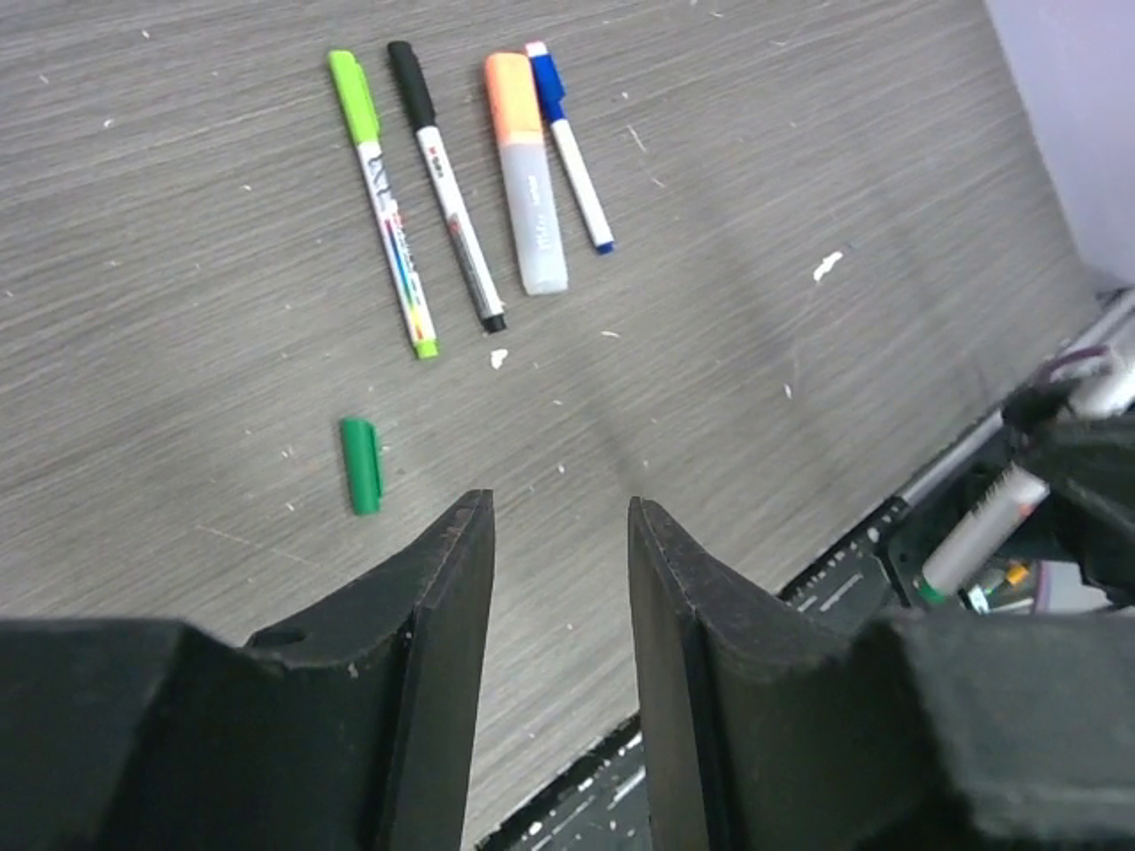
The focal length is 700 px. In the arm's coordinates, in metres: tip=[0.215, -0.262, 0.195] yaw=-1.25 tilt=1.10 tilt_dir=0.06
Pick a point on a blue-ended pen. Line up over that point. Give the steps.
Blue-ended pen: pixel (550, 89)
Going straight down, the gripper lands at: (382, 520)
Offset right in the picture ~ 0.068 m
Offset up in the picture ~ 0.215 m
Picture right, in the arm's axes = (cos(yaw), sin(yaw)) = (cos(-1.25), sin(-1.25)) = (0.315, -0.949)
Picture up, in the arm's axes = (-sin(yaw), cos(yaw)) = (0.949, 0.315)
Move = offset right * picture right + offset up * picture up = 0.068 * (0.315, -0.949) + 0.215 * (0.949, 0.315) = (0.225, 0.003) m
New position = tip + move = (0.215, -0.262) + (0.225, 0.003) = (0.440, -0.259) m
Length of the move = sqrt(0.225**2 + 0.003**2) = 0.225 m
Lined up before moving (within 0.02 m)? 0.225 >= 0.02, so no
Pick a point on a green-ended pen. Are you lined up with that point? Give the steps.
Green-ended pen: pixel (348, 75)
Going straight down, the gripper lands at: (382, 520)
Offset right in the picture ~ -0.029 m
Offset up in the picture ~ 0.195 m
Picture right, in the arm's axes = (cos(yaw), sin(yaw)) = (cos(-1.25), sin(-1.25)) = (0.315, -0.949)
Picture up, in the arm's axes = (-sin(yaw), cos(yaw)) = (0.949, 0.315)
Move = offset right * picture right + offset up * picture up = -0.029 * (0.315, -0.949) + 0.195 * (0.949, 0.315) = (0.176, 0.089) m
New position = tip + move = (0.215, -0.262) + (0.176, 0.089) = (0.391, -0.173) m
Length of the move = sqrt(0.176**2 + 0.089**2) = 0.197 m
Lined up (within 0.02 m)? 0.197 >= 0.02, so no
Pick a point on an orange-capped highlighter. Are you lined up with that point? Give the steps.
Orange-capped highlighter: pixel (515, 105)
Going straight down, the gripper lands at: (382, 520)
Offset right in the picture ~ 0.048 m
Offset up in the picture ~ 0.198 m
Picture right, in the arm's axes = (cos(yaw), sin(yaw)) = (cos(-1.25), sin(-1.25)) = (0.315, -0.949)
Picture up, in the arm's axes = (-sin(yaw), cos(yaw)) = (0.949, 0.315)
Move = offset right * picture right + offset up * picture up = 0.048 * (0.315, -0.949) + 0.198 * (0.949, 0.315) = (0.203, 0.017) m
New position = tip + move = (0.215, -0.262) + (0.203, 0.017) = (0.418, -0.245) m
Length of the move = sqrt(0.203**2 + 0.017**2) = 0.204 m
Lined up (within 0.02 m)? 0.204 >= 0.02, so no
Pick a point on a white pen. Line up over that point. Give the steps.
White pen: pixel (403, 62)
Going straight down, the gripper lands at: (382, 520)
Offset right in the picture ~ -0.004 m
Offset up in the picture ~ 0.209 m
Picture right, in the arm's axes = (cos(yaw), sin(yaw)) = (cos(-1.25), sin(-1.25)) = (0.315, -0.949)
Picture up, in the arm's axes = (-sin(yaw), cos(yaw)) = (0.949, 0.315)
Move = offset right * picture right + offset up * picture up = -0.004 * (0.315, -0.949) + 0.209 * (0.949, 0.315) = (0.197, 0.070) m
New position = tip + move = (0.215, -0.262) + (0.197, 0.070) = (0.412, -0.192) m
Length of the move = sqrt(0.197**2 + 0.070**2) = 0.209 m
Lined up before moving (within 0.02 m)? 0.209 >= 0.02, so no
